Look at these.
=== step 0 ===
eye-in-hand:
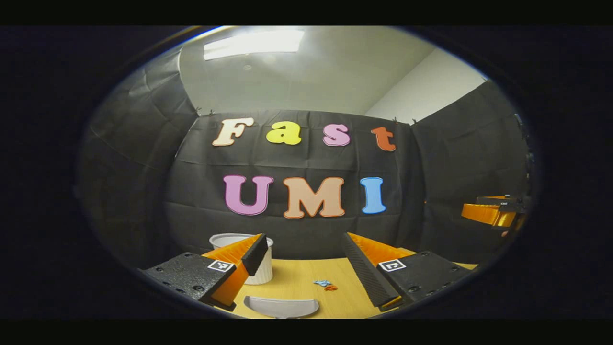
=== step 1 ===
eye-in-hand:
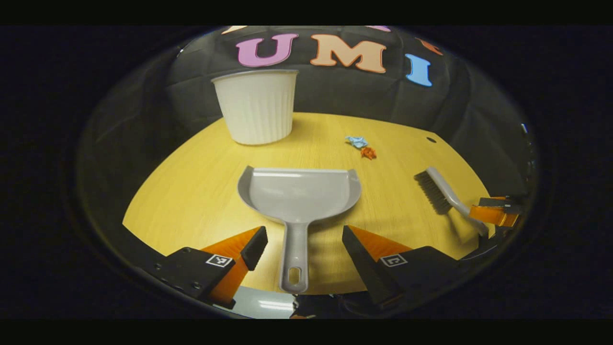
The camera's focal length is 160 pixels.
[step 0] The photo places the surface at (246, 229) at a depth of 22.9 inches.
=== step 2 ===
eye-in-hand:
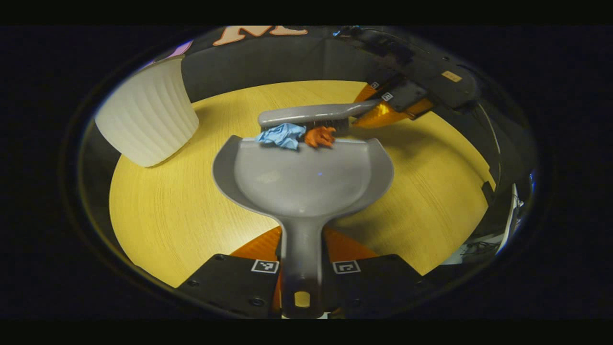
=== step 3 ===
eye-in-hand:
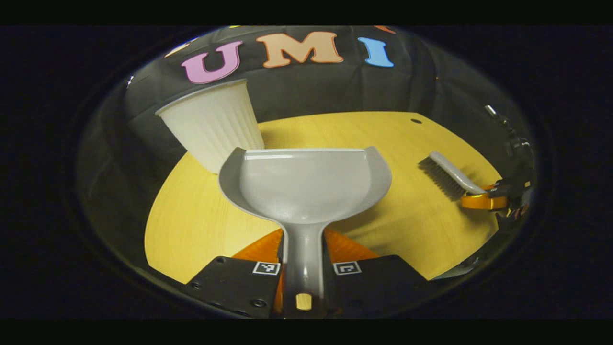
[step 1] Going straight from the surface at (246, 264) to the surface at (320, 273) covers 3.9 inches.
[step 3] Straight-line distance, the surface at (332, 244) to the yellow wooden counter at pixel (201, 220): 9.6 inches.
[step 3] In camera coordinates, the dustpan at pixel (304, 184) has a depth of 7.0 inches.
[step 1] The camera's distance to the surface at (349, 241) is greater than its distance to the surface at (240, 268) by 1.9 inches.
